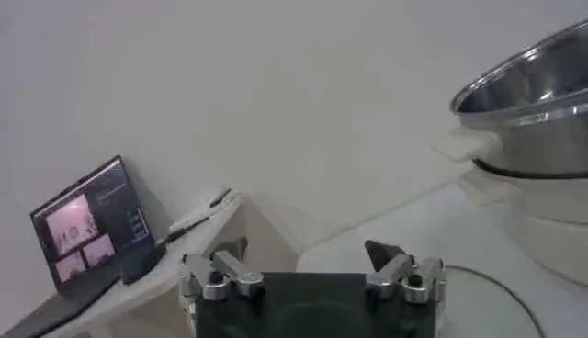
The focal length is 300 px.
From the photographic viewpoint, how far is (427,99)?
636mm

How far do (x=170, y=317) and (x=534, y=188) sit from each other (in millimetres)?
898

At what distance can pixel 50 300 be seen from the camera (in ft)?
2.635

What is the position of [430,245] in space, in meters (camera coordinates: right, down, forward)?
(0.243, 0.134, 0.529)

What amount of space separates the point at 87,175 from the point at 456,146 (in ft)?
2.956

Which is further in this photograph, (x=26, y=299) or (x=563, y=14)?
(x=26, y=299)

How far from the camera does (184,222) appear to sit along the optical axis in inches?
29.25

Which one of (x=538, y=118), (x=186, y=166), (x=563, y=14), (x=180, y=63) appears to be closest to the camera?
(x=538, y=118)

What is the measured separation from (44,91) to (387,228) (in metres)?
0.935

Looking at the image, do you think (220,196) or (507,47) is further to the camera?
(220,196)

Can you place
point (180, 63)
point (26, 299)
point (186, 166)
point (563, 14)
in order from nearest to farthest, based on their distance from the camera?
point (563, 14) → point (180, 63) → point (186, 166) → point (26, 299)

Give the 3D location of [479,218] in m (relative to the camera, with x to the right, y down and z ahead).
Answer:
(0.325, 0.085, 0.522)

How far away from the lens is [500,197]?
1.062 feet

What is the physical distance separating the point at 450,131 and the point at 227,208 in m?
0.498

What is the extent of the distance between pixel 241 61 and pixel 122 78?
1.027ft

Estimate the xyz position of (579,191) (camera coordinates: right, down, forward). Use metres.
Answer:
(0.246, 0.019, 0.258)

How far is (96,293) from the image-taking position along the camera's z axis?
0.589m

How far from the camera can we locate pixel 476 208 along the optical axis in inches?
21.68

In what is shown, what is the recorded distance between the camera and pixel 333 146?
704 millimetres

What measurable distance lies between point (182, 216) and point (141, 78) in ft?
1.210

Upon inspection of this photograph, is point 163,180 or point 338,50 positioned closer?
point 338,50

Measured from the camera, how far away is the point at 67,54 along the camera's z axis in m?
0.755

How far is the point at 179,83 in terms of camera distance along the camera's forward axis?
0.726 m
